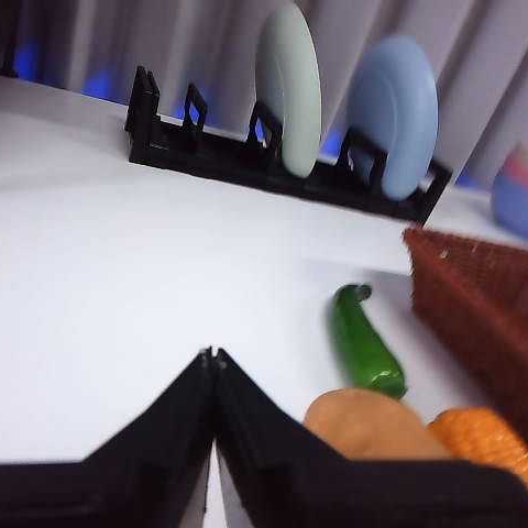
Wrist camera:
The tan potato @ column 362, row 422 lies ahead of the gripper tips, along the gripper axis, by 6.4 centimeters.
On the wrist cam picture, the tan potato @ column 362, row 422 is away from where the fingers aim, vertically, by 6.8 centimeters down.
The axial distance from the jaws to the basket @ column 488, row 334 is 19.8 centimeters.
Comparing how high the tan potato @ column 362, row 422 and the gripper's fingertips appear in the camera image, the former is lower.
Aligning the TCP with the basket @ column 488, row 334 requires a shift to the right.
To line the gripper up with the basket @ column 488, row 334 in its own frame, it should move 19.4 centimeters right and 9.8 centimeters down.
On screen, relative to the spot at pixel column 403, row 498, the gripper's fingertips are higher.
